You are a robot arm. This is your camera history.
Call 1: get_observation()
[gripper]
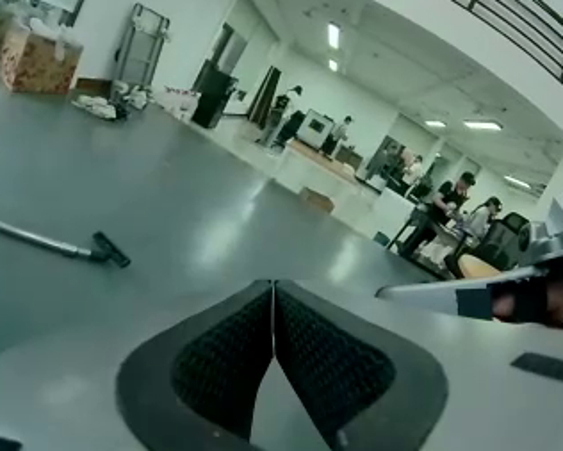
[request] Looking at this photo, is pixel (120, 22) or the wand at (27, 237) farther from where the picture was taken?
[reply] pixel (120, 22)
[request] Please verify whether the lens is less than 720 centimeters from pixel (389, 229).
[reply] Yes
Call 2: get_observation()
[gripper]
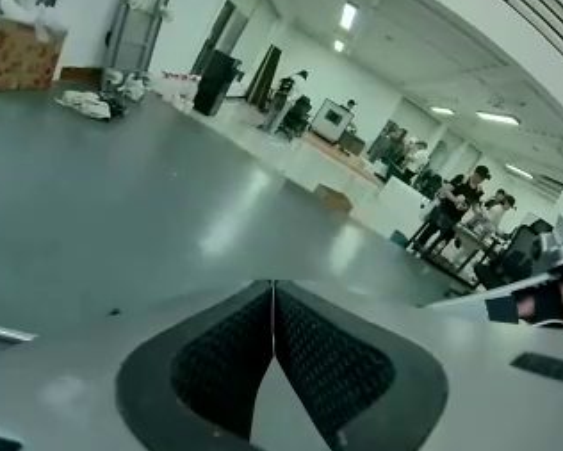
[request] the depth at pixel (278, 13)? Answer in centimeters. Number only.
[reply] 499
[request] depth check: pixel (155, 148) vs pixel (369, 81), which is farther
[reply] pixel (369, 81)
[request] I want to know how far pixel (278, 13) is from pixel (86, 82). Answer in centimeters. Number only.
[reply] 516
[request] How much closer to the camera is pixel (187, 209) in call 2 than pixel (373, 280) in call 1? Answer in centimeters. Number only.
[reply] 78
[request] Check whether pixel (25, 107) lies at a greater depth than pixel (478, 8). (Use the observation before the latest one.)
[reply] No
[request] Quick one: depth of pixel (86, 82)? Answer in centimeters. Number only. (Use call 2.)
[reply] 184
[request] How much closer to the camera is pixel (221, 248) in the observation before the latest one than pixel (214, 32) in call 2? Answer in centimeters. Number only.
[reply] 217
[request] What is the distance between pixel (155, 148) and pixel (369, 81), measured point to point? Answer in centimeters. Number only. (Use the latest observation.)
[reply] 555
